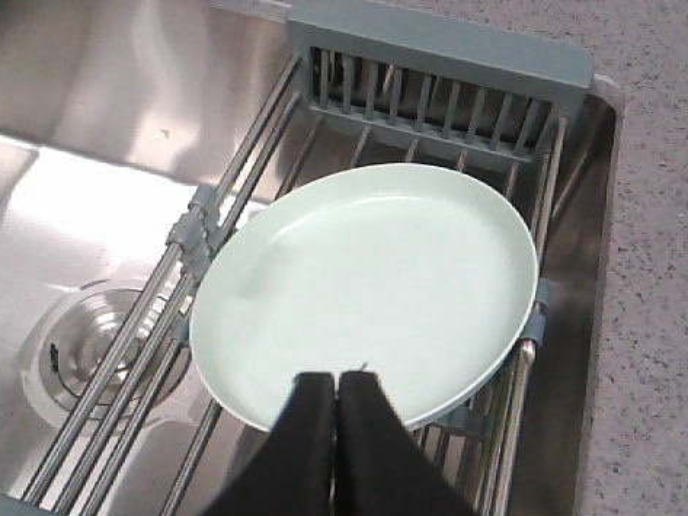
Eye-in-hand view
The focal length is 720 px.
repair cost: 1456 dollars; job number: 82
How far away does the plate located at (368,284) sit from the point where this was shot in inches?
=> 15.5
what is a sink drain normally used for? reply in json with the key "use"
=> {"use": "letting water flow out of the sink"}
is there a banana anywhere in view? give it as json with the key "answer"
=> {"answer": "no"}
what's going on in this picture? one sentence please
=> a pale green oval plate sits on a metal and grey plastic rack in a stainless steel sink, with a dark gripper reaching in from the bottom and a speckled countertop on the right.
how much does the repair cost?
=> 1456 dollars
